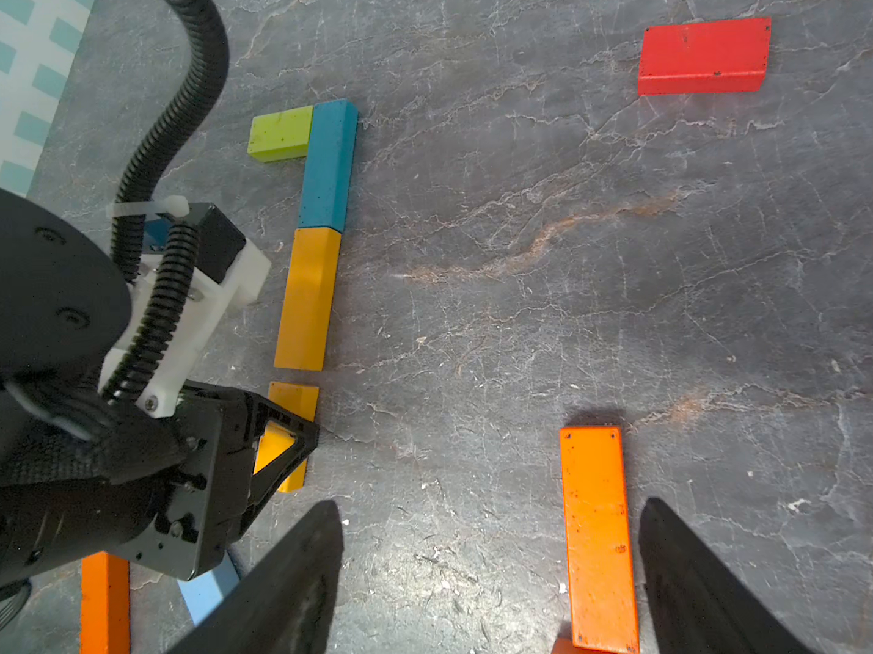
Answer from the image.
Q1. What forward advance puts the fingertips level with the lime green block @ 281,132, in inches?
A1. About 10.5 in.

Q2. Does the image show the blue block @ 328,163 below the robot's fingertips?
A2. No.

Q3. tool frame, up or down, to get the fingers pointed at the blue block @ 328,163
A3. In the gripper frame, the vertical direction toward the blue block @ 328,163 is up.

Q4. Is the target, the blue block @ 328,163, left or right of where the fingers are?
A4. Going by the photo, left.

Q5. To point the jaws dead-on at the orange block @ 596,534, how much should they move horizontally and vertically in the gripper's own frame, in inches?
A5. In the gripper's own frame, pointing the fingers straight at the orange block @ 596,534 calls for a shift of 1.9 in to the right and 3.6 in down.

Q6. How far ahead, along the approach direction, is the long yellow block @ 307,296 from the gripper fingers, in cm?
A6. The long yellow block @ 307,296: 18.5 cm.

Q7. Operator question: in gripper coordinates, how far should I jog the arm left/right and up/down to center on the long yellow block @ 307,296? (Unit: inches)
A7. It's 5.0 in to the left and 1.3 in down in the gripper's frame.

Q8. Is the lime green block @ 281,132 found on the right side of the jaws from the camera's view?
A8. No.

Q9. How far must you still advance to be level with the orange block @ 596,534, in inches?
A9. Around 2.5 in to go.

